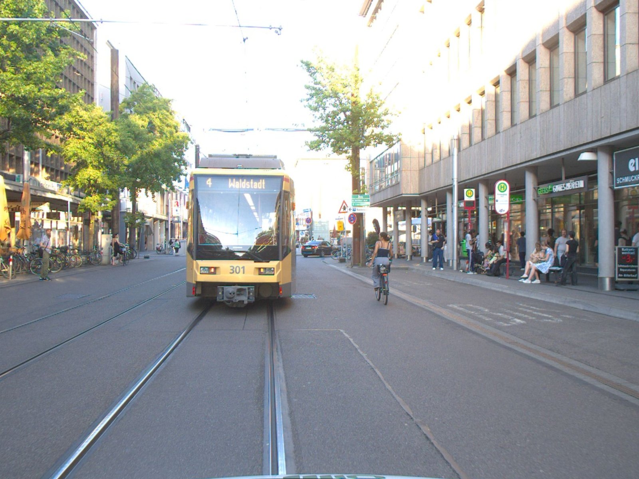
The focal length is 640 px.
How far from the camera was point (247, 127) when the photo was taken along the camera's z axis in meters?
36.9

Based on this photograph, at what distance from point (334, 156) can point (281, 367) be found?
96.1ft

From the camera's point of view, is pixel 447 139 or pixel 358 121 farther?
pixel 358 121

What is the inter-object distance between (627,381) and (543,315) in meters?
5.69

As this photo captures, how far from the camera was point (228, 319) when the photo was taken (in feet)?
41.4

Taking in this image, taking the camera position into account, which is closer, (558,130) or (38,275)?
(558,130)

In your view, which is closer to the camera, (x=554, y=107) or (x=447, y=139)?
(x=554, y=107)

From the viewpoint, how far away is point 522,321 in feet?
41.3

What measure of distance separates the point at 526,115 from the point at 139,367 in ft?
61.7

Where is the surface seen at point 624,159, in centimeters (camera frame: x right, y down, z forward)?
(802, -202, 1723)

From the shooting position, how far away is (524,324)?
40.0 ft

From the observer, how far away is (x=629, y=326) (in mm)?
11633

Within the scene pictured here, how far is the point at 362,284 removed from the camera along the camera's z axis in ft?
74.2

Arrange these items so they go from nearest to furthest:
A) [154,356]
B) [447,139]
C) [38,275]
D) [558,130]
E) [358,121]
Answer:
[154,356] < [558,130] < [38,275] < [447,139] < [358,121]

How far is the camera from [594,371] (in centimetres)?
817

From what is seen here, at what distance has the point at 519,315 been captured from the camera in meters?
13.5

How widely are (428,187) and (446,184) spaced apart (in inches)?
141

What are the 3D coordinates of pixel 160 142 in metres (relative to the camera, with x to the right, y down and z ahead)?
(-11.02, -6.41, 44.40)

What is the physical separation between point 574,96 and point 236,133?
23535mm

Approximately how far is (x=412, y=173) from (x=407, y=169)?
36cm

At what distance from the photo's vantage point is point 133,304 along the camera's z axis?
15.8 m

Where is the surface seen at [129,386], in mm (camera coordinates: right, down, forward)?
(-2041, 1510, 6867)

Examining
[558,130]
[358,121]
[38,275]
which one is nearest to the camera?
[558,130]
